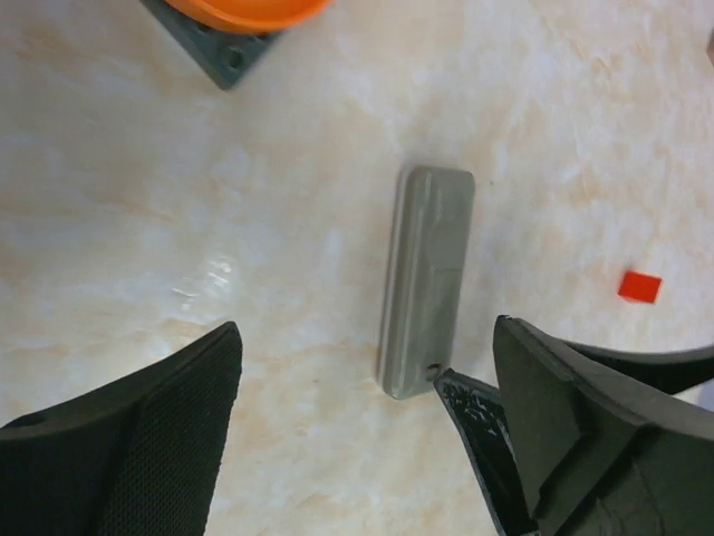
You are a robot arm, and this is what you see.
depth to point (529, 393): 120 mm.
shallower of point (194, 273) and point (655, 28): Point (194, 273).
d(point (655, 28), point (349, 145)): 330 mm.
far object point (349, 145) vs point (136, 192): Point (349, 145).
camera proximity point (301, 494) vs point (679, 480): Point (679, 480).
